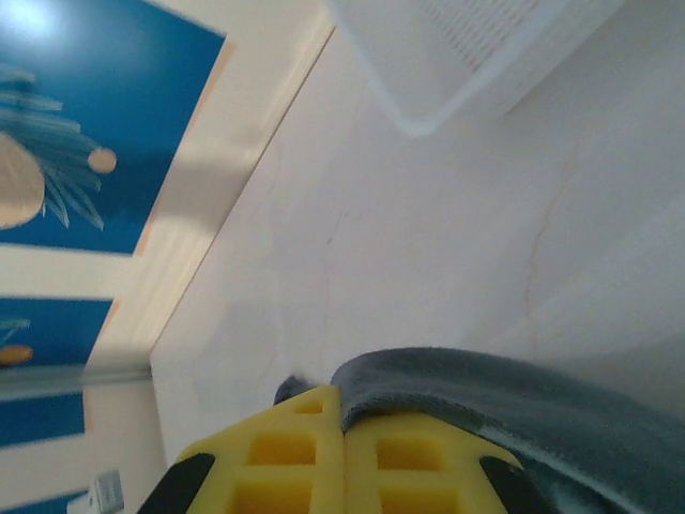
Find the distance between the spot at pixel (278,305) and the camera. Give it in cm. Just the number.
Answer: 59.9
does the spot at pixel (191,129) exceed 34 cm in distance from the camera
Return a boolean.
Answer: True
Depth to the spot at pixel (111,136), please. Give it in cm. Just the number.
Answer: 55.7
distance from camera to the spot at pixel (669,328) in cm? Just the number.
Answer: 26.6
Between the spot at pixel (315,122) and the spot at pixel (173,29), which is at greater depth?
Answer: spot at pixel (315,122)
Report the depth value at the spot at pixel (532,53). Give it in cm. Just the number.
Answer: 27.6
